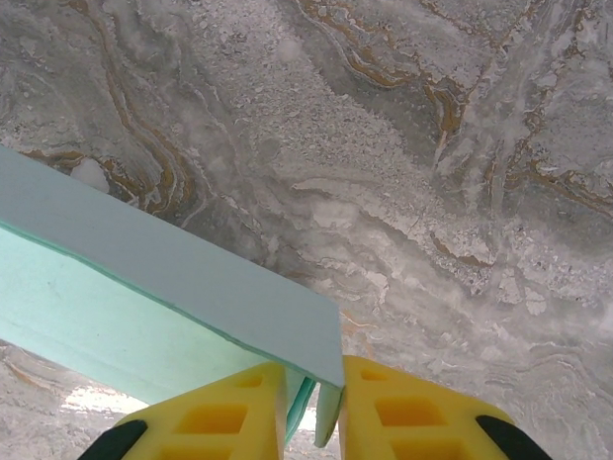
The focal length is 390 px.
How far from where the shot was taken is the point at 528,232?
218mm

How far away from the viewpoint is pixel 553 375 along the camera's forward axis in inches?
8.64

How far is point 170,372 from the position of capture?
4.48 inches

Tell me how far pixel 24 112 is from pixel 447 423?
242mm

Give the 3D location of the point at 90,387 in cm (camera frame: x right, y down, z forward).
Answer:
(-11.7, 8.5, 20.6)

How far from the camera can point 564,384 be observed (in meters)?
0.22

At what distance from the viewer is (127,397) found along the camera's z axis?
0.21 meters

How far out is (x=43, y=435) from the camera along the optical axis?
0.20 metres

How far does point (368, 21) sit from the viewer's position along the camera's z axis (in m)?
0.21

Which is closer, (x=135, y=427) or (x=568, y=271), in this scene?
(x=135, y=427)

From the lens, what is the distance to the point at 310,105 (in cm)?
21.1

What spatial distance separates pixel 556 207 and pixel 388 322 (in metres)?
0.12

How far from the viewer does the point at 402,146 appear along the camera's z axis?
0.21 metres

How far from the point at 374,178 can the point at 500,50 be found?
0.335 ft

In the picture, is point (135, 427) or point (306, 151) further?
point (306, 151)

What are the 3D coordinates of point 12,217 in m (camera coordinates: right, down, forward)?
(-0.065, -0.003, 0.085)

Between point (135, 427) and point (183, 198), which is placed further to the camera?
point (183, 198)

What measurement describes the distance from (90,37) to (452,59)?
197 millimetres

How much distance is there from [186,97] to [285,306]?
15.4cm

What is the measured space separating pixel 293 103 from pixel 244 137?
0.105 feet

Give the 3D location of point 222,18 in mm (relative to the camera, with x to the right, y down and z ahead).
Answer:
(-45, -115, 208)
